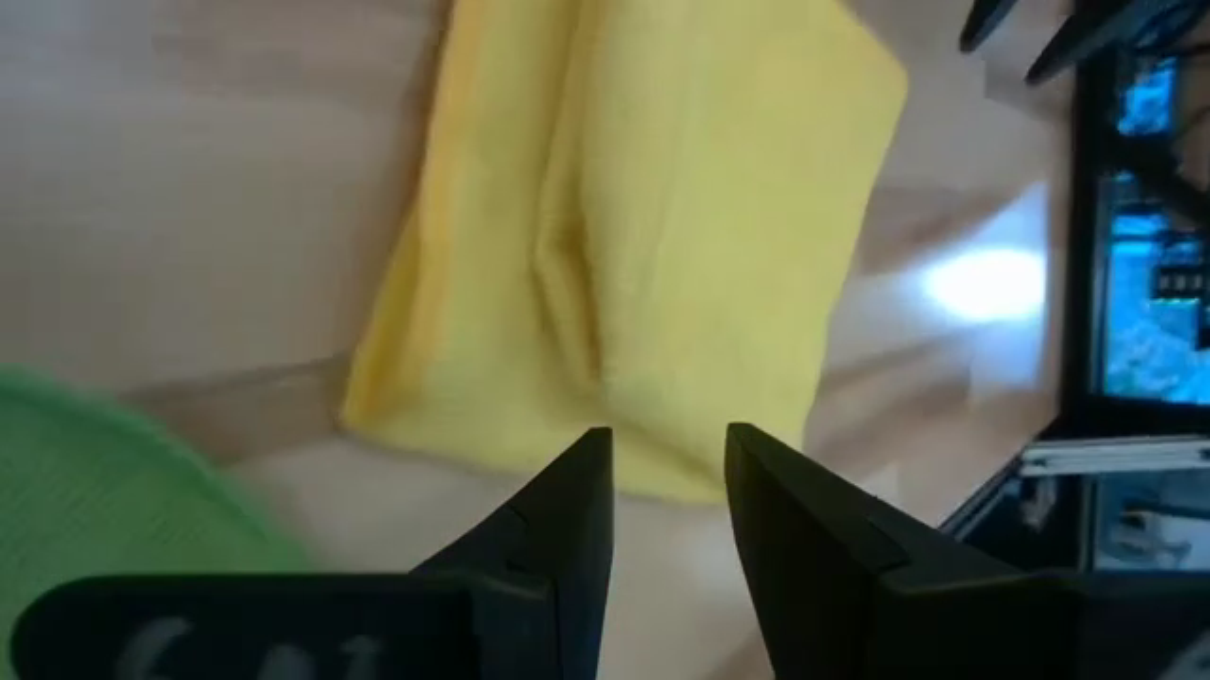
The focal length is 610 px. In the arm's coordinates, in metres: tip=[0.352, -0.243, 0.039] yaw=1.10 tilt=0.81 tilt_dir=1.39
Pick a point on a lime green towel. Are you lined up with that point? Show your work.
Lime green towel: at (116, 501)
Spot straight below the gripper: (530, 414)
Offset right in the image ≈ -0.074 m
Offset up in the image ≈ 0.002 m
Image right, in the arm's axes = (cos(yaw), sin(yaw)) = (cos(1.10), sin(1.10)) = (0.454, 0.891)
Image up, in the arm's axes = (-sin(yaw), cos(yaw)) = (-0.891, 0.454)
Move = offset right · image right + offset up · image up = -0.074 · (0.454, 0.891) + 0.002 · (-0.891, 0.454) = (-0.035, -0.065) m
New position = tip + move = (0.352, -0.243) + (-0.035, -0.065) = (0.317, -0.308) m
Distance to move = √((-0.035)² + (-0.065)²) = 0.074 m
Lined up (within 0.02 m)? 0.074 ≥ 0.02, so no
